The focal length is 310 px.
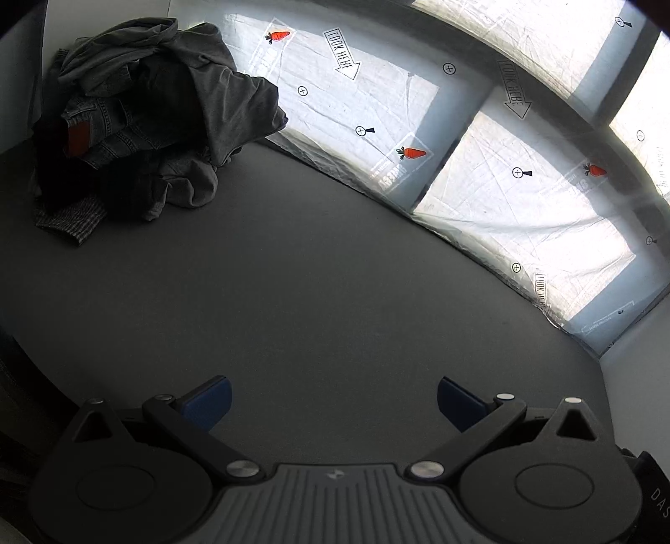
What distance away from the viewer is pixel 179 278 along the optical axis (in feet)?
1.411

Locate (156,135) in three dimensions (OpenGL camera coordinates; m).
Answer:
(-0.321, 0.298, -0.437)

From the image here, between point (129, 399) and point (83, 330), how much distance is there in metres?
0.121

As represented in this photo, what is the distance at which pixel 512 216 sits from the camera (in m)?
0.701

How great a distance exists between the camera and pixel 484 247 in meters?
0.807

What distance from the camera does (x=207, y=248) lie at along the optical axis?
489 millimetres

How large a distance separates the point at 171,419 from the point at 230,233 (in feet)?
1.633

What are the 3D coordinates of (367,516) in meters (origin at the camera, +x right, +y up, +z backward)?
(0.006, -0.039, -0.047)

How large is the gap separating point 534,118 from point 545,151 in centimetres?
8.4

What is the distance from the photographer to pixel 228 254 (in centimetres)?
49.7

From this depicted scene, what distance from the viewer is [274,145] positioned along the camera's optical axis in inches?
31.98

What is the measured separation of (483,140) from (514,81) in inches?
6.97

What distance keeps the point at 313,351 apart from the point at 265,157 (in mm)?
582

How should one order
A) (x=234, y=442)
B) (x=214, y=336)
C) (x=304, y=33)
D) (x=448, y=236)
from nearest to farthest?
(x=234, y=442), (x=214, y=336), (x=304, y=33), (x=448, y=236)

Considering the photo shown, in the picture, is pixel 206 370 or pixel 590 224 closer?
pixel 206 370

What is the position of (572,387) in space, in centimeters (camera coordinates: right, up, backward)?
(65.0, -23.7, -64.8)

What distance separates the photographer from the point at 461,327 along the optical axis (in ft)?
1.980

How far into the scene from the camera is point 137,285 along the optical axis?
0.393 m

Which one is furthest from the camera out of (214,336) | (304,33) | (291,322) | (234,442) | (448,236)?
(448,236)

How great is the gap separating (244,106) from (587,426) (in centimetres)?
66.5

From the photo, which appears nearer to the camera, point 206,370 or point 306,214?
point 206,370

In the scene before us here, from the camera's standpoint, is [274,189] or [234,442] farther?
[274,189]

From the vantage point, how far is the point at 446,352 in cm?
54.1
